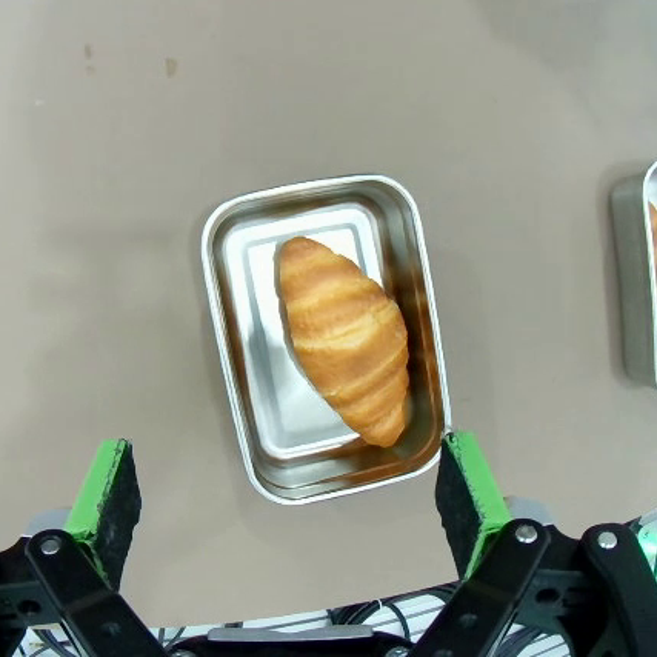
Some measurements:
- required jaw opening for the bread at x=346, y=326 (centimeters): 6.8
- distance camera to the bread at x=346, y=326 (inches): 12.6
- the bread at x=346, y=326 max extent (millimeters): 127
